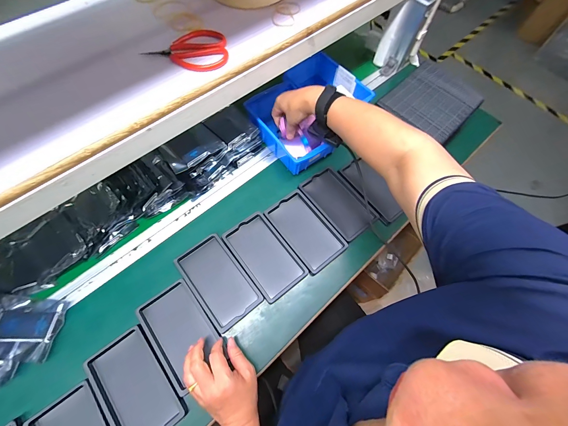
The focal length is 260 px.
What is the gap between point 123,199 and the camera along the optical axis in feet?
1.558

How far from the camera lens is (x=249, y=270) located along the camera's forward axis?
0.487 meters

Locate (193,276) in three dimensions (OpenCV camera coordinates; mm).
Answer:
(-170, 120, 487)

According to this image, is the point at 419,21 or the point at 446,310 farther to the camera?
the point at 419,21

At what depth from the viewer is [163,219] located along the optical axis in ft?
1.720

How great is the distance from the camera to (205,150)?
0.478m

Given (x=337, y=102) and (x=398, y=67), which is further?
(x=398, y=67)

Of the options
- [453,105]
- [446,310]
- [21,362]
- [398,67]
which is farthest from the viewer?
[398,67]

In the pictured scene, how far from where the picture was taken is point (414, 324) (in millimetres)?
261

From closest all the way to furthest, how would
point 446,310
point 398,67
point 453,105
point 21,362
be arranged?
point 446,310 → point 21,362 → point 453,105 → point 398,67

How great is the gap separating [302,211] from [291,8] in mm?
360

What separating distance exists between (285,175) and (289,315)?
29.1cm

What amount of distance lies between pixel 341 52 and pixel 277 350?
0.850m

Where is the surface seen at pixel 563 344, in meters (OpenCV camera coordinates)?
(0.179, 0.084, 0.166)

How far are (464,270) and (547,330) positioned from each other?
76mm

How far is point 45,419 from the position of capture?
38.9 cm

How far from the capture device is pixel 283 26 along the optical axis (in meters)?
0.429

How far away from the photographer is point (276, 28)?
0.426 m

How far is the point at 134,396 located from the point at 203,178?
0.389 meters

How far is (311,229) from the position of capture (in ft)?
1.718

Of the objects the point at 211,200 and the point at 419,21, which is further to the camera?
the point at 419,21

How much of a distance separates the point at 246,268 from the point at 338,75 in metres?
0.516

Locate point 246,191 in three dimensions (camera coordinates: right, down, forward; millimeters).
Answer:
(-81, -47, 562)
